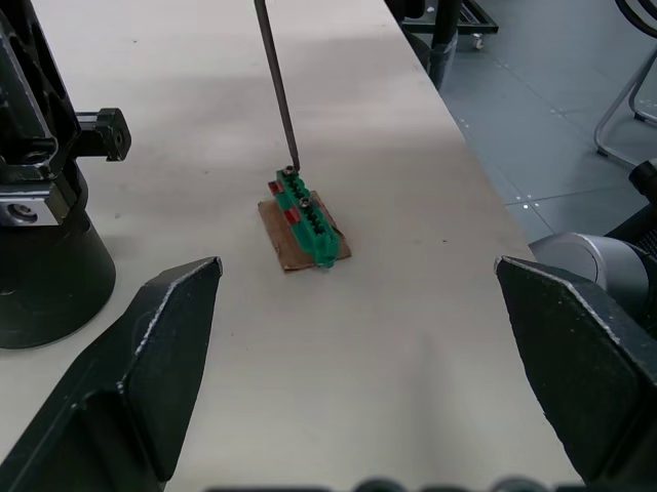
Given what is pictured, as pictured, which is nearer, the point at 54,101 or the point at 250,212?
the point at 54,101

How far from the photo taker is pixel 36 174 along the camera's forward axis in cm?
9.4

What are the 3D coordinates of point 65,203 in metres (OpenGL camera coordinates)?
(-0.065, 0.010, -0.101)

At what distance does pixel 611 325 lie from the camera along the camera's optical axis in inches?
2.59

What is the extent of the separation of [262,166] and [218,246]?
2.10 inches

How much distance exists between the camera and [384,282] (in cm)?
15.6

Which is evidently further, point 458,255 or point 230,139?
point 230,139

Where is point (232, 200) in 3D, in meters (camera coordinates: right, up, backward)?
(-0.043, 0.020, -0.185)

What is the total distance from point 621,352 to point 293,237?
120mm

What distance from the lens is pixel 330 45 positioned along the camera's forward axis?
11.74 inches

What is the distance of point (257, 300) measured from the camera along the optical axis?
5.90 inches

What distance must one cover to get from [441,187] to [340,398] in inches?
4.41

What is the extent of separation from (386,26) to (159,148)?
216 millimetres

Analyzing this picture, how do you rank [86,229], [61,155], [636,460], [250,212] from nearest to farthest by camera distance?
[636,460], [61,155], [86,229], [250,212]

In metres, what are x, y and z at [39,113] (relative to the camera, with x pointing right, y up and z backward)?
(-0.066, 0.030, -0.092)

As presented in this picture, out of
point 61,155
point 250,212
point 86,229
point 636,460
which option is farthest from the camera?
point 250,212

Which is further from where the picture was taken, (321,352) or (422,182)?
(422,182)

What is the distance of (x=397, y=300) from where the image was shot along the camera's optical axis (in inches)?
5.91

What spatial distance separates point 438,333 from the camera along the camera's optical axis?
14.1 cm

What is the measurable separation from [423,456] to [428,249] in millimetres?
79

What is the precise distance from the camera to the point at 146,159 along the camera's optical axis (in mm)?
201

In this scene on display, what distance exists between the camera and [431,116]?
0.767 feet

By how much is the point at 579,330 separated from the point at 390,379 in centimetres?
7.0
